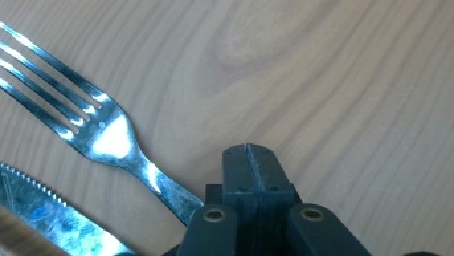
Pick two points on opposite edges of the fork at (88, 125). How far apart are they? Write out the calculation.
Actual size ~ 2.4 cm
Edges: (72, 146), (110, 99)
Size in the image = sqrt((110 - 72)**2 + (146 - 99)**2) = 60 px
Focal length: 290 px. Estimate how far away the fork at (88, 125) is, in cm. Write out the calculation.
Distance from the camera = focal length * actual size / size in the image = 290 * 2.4 / 60 = 11.6 cm
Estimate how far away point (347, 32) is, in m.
0.119
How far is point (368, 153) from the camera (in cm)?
11.4
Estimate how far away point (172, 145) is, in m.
0.113
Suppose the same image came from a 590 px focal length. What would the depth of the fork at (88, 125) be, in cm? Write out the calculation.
Distance from the camera = focal length * actual size / size in the image = 590 * 2.4 / 60 = 23.6 cm
